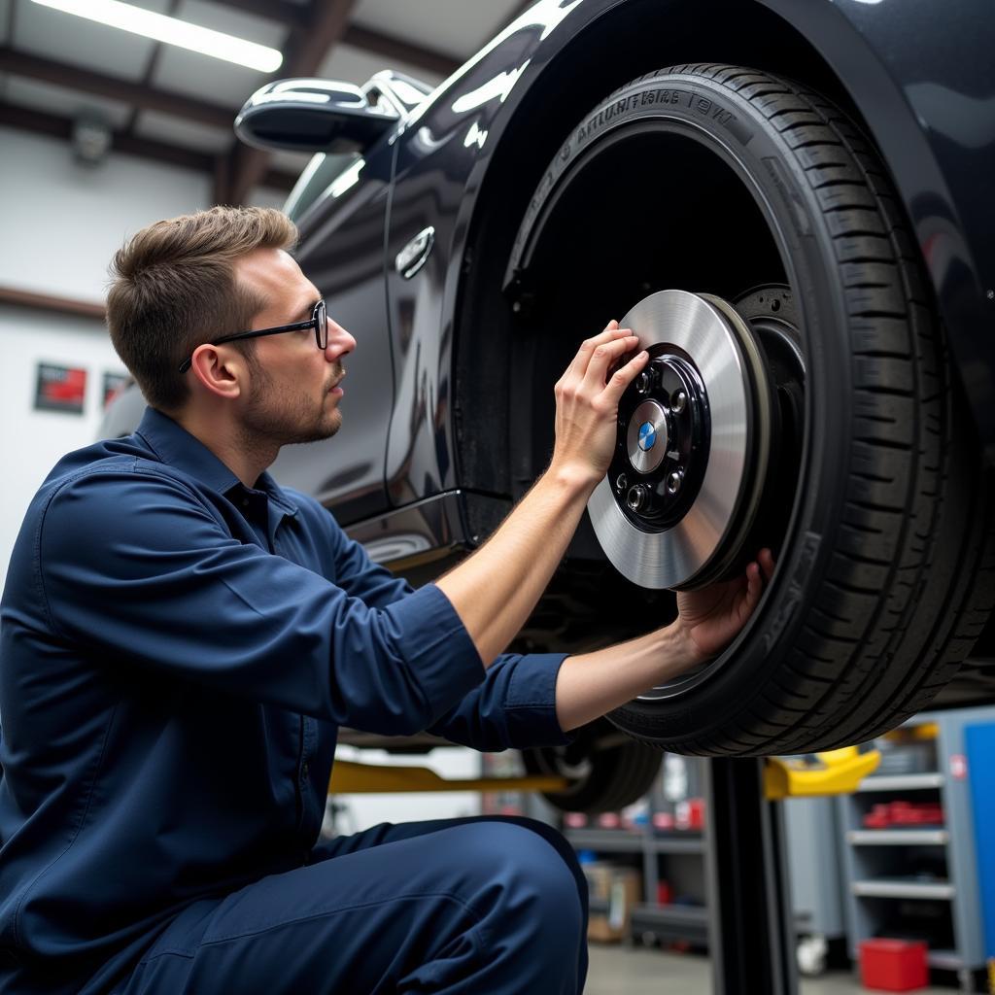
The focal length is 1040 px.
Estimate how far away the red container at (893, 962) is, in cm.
382.6
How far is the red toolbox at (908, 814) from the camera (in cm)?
419.1
